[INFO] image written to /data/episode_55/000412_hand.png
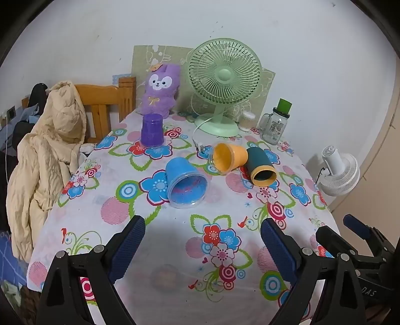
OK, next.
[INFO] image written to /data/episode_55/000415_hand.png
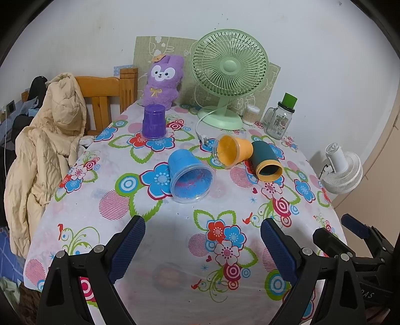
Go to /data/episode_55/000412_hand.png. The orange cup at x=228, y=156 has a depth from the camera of 36cm.
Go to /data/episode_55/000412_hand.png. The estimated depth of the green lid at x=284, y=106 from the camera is 48cm.
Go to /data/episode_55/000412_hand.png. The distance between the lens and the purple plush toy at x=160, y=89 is 48cm.
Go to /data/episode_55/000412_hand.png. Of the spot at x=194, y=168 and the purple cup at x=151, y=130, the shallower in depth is the spot at x=194, y=168.
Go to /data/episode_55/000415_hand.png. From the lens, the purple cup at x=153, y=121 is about 34cm away.
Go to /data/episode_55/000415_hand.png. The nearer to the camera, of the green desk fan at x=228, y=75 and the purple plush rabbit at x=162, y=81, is the green desk fan.
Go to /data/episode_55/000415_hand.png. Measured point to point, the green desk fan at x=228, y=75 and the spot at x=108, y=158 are 37cm apart.
